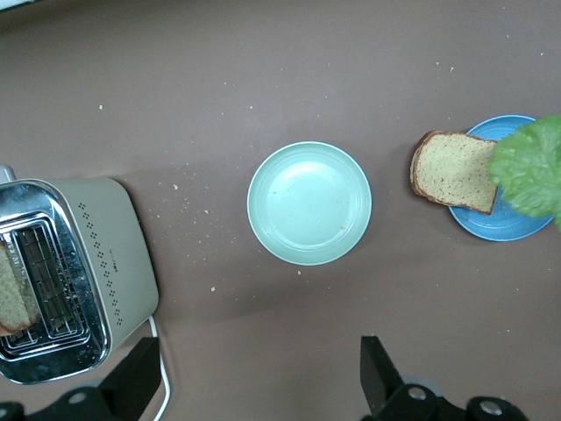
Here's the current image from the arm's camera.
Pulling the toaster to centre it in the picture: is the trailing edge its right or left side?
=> left
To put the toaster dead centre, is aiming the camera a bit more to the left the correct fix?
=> yes
